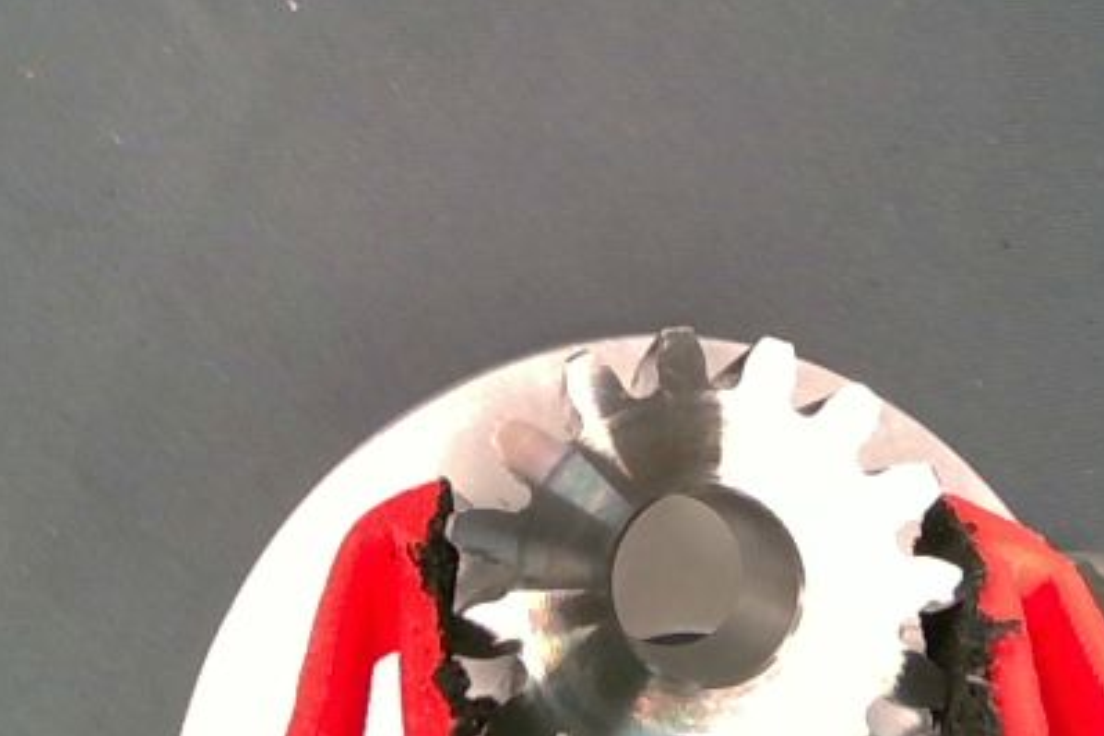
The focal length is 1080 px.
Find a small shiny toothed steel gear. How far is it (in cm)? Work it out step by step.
Pixel: (706, 704)
Endpoints: (527, 504), (884, 699)
Apparent size = √((884 − 527)² + (699 − 504)²) = 407 px
Physical size ≈ 3.1 cm
Distance = focal length × physical size ÷ apparent size = 1080 × 3.1 ÷ 407 = 8.2 cm
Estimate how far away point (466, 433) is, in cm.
15.0
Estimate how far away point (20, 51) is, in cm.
15.8
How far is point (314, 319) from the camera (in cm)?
15.8
